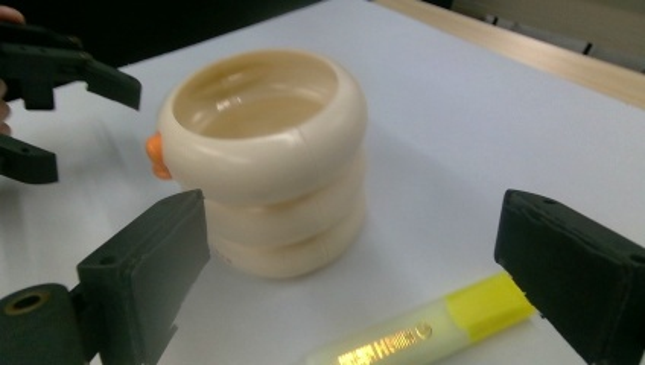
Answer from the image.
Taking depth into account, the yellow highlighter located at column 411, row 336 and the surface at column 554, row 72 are 13.8 in apart.
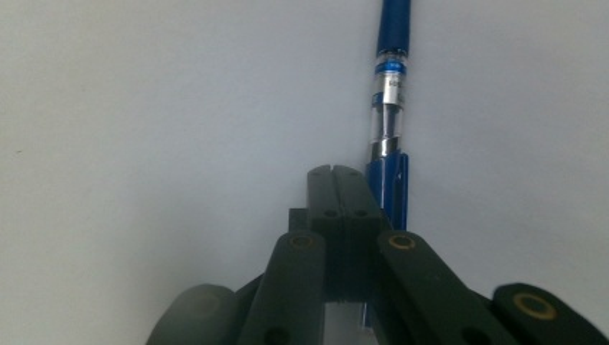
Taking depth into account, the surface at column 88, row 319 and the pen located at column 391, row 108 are 5.3 in apart.
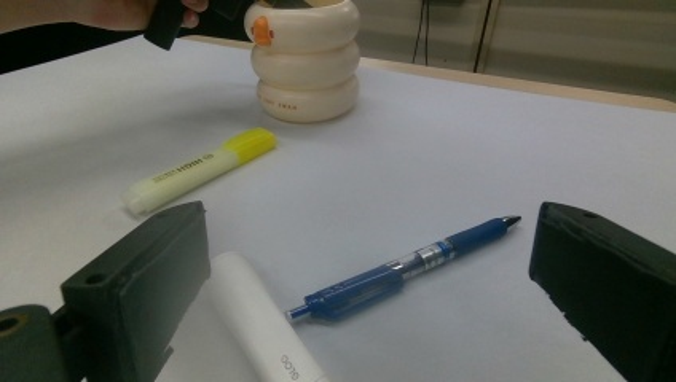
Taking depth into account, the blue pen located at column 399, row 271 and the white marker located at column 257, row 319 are 2.9 in apart.
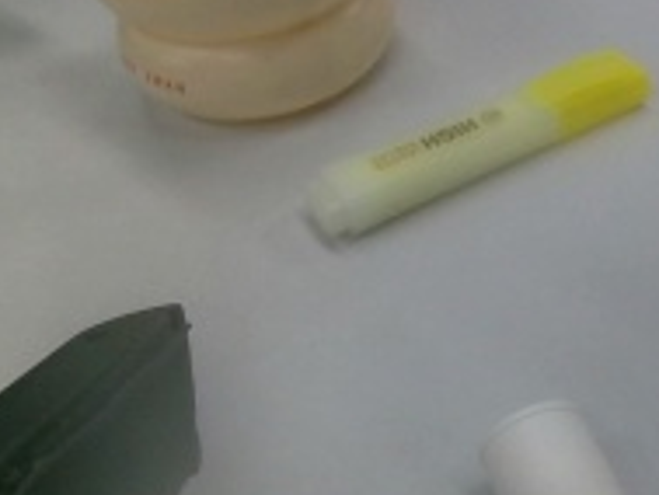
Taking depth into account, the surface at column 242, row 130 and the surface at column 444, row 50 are 3.3 in apart.
